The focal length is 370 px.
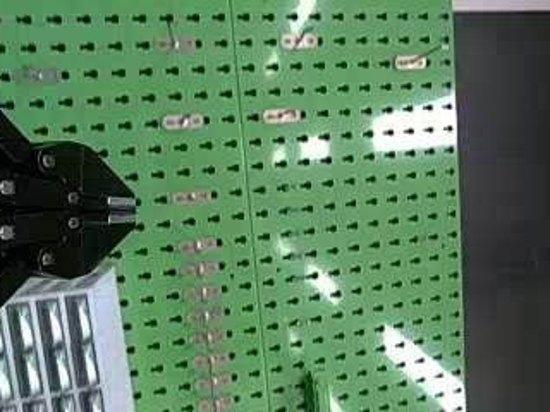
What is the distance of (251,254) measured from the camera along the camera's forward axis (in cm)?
77.8

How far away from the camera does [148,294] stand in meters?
0.746

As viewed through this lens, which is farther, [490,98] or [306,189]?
[490,98]

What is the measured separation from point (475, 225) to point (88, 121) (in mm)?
929

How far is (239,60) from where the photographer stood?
29.18 inches

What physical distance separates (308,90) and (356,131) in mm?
136

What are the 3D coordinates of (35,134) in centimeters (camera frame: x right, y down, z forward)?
(-44.2, -13.2, 68.6)

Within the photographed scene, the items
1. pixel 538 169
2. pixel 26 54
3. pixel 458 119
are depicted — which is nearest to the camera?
pixel 26 54

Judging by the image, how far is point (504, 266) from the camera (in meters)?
0.977

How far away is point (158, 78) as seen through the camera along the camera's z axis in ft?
2.350

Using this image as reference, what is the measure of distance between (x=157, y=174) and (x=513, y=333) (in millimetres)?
1020

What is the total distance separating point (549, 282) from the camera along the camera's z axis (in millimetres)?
1007

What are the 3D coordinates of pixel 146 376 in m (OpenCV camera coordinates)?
(-0.264, 0.352, 0.760)

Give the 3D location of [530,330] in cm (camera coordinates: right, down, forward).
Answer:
(71.4, 34.9, 101.3)

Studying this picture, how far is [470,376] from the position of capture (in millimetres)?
992

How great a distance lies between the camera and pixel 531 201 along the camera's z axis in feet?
3.183

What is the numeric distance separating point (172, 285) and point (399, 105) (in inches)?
24.37

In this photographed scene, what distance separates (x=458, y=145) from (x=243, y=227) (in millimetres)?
575

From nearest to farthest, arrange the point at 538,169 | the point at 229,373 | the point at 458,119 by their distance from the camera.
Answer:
the point at 229,373
the point at 458,119
the point at 538,169

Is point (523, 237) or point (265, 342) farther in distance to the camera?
point (523, 237)

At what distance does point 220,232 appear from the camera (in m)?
0.763

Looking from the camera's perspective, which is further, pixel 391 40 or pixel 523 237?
pixel 523 237

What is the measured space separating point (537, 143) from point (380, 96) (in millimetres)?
487
